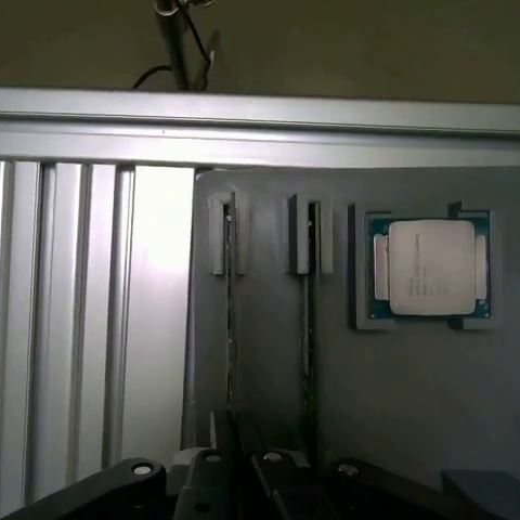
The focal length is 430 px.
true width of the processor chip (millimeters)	38
